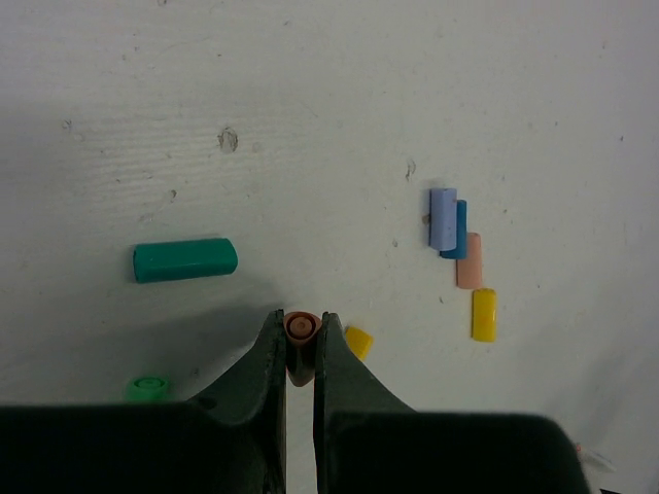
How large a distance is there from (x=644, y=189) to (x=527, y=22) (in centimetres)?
24.7

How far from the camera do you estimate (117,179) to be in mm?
118

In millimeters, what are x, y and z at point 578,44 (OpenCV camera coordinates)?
(164, -139, 269)

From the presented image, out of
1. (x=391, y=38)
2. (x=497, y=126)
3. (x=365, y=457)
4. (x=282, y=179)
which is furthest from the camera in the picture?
(x=497, y=126)

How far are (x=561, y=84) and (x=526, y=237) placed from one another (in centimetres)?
10.4

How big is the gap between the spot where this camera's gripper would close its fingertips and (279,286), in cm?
1.9

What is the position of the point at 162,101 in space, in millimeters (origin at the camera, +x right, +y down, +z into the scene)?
(-53, -46, 123)

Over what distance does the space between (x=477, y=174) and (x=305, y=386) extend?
178 mm

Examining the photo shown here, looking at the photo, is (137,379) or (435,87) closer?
(137,379)

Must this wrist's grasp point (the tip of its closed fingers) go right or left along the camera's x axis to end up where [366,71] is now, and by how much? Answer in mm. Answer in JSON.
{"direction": "right", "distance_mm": 21}

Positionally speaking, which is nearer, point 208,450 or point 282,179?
point 208,450

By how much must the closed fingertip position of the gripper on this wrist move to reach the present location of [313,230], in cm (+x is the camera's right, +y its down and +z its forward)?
(-0.1, -3.3, 1.4)

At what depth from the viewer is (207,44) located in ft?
0.42

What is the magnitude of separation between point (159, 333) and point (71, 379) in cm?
2.7

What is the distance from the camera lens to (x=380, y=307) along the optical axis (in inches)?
7.51

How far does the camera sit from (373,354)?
192mm

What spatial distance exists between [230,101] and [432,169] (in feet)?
0.35

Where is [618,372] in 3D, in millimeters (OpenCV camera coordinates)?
(290, 125, 407)

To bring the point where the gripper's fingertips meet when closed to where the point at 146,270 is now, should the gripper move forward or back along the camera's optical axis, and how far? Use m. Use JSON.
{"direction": "back", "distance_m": 0.028}

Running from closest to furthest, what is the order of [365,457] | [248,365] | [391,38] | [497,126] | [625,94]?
[365,457] < [248,365] < [391,38] < [497,126] < [625,94]

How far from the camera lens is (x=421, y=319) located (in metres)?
0.21

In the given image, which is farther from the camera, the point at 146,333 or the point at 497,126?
the point at 497,126

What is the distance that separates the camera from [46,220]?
109 mm

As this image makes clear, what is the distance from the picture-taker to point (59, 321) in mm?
114

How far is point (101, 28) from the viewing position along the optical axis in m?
0.11

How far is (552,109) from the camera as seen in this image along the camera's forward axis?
10.28 inches

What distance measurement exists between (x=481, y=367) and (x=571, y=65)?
21.1 centimetres
